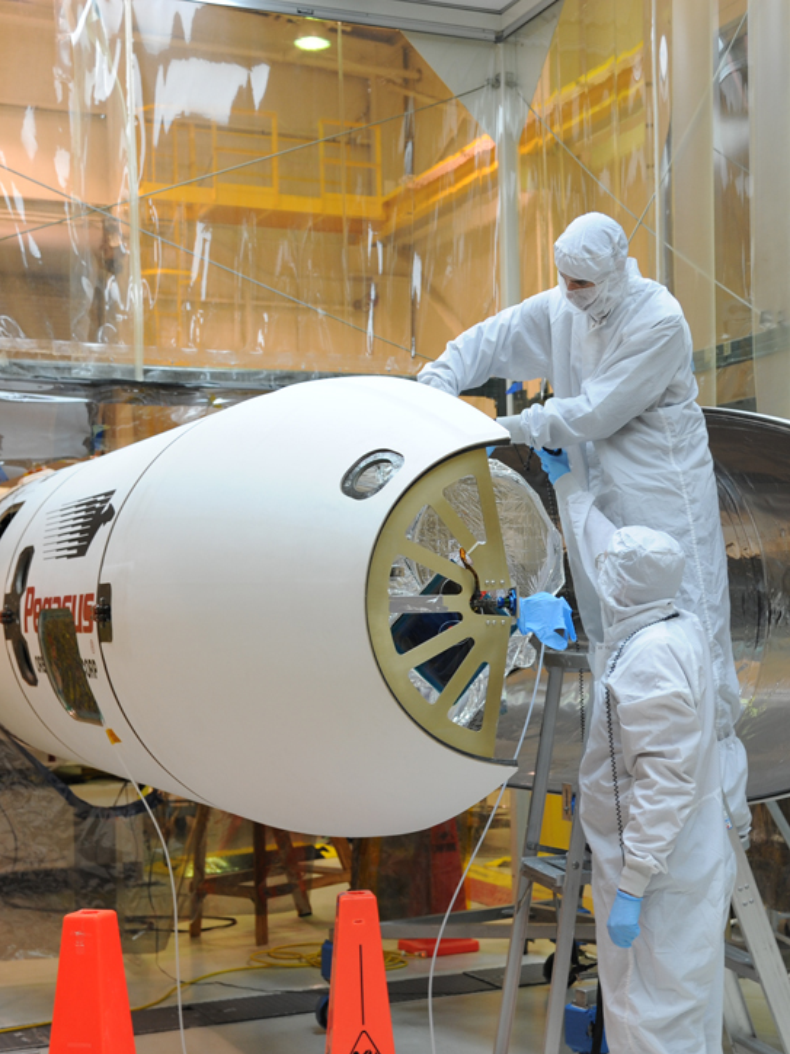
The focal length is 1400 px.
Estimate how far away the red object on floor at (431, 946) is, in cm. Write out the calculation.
Edges: (397, 947), (479, 947)
Real span ~ 34.8 cm
Span in pixels = 479 - 397 = 82 px
Distance = focal length * real span / span in pixels = 1400 * 34.8 / 82 = 594.1 cm
